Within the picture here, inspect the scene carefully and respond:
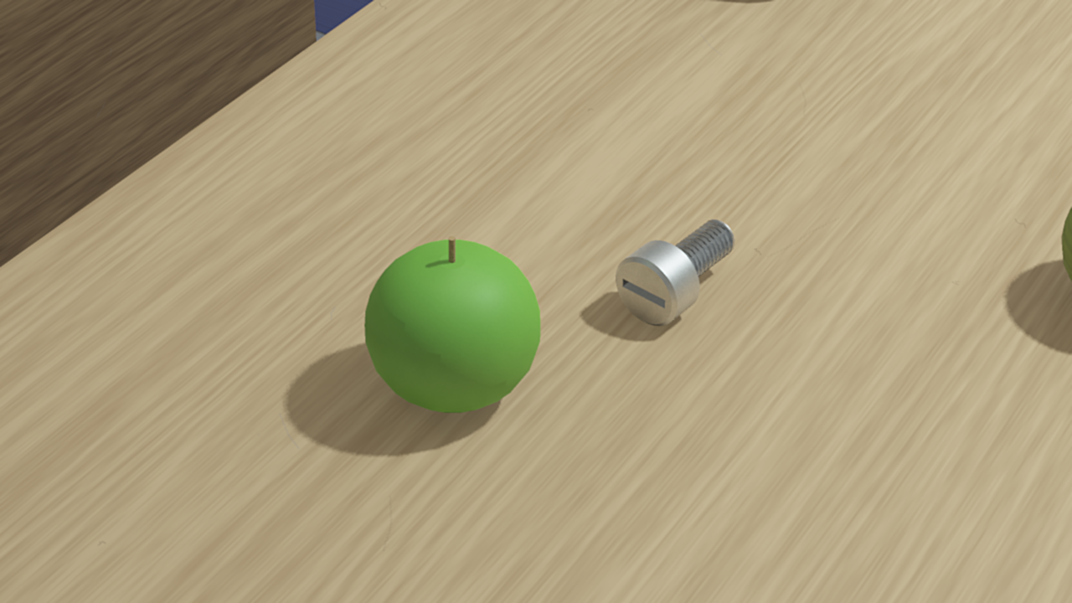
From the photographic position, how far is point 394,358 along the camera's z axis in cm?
71.8

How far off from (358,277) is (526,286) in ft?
0.345

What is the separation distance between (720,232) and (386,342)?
15.8 centimetres

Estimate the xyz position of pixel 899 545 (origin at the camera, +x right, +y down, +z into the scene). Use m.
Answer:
(0.126, 0.084, 0.697)

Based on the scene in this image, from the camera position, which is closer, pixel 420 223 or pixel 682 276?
pixel 682 276

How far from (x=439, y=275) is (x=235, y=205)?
0.540 ft

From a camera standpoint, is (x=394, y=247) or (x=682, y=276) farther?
(x=394, y=247)

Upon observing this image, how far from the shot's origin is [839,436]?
741 mm

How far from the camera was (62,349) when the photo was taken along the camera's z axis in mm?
773

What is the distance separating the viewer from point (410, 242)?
0.831 m

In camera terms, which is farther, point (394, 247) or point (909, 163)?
point (909, 163)

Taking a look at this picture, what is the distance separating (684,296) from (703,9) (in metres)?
0.253

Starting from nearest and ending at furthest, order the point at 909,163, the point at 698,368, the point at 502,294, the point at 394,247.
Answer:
1. the point at 502,294
2. the point at 698,368
3. the point at 394,247
4. the point at 909,163

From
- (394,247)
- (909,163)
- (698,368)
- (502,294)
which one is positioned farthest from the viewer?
(909,163)

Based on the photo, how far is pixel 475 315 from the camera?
0.710 metres

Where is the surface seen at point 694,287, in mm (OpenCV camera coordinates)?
(61, -5, 780)

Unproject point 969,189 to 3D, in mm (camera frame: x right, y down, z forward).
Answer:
(187, -48, 868)

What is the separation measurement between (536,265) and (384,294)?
0.368 ft

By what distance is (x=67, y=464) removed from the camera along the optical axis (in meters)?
0.722

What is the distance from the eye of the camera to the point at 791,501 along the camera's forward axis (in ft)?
2.342

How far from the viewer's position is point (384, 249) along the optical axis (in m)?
0.826

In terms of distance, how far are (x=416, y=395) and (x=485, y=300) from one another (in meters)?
0.044

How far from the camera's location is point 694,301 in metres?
0.787
